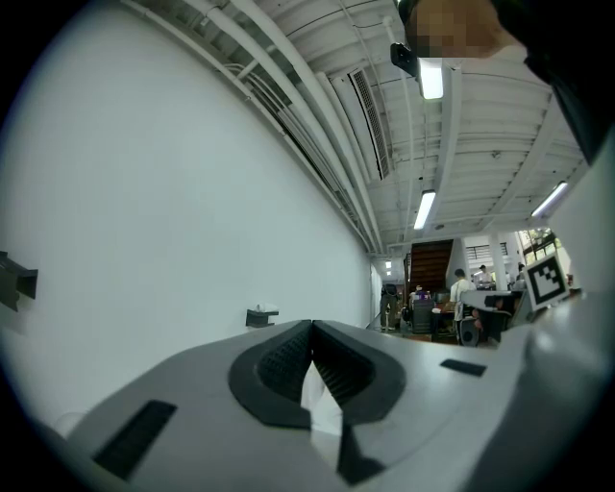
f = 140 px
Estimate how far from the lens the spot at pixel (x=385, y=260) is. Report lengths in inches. Approximately 180 inches.
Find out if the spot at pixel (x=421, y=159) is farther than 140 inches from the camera No.
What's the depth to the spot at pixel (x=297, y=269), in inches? Approximately 48 inches.
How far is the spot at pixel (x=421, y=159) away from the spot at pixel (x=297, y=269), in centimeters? Approximately 217 centimeters.
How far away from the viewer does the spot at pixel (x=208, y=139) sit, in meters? Approximately 0.61 meters.
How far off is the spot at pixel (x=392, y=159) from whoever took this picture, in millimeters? Approximately 1650 millimeters.
